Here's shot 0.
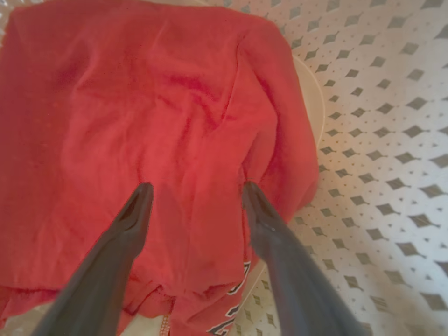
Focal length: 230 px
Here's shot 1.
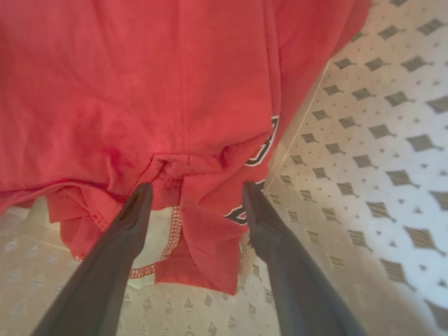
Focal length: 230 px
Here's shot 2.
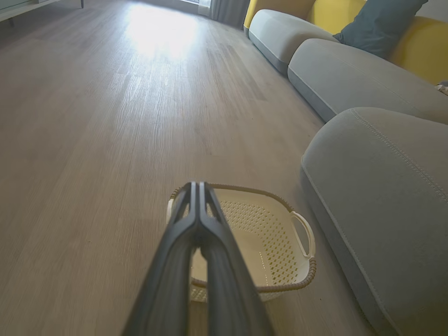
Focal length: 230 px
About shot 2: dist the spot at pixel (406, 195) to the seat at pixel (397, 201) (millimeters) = 21
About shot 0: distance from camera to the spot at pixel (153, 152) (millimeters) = 131
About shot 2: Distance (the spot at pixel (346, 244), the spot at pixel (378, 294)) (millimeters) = 115
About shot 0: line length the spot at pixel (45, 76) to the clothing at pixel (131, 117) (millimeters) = 59
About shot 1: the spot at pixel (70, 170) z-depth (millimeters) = 115
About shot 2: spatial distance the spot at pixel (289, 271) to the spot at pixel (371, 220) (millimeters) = 211
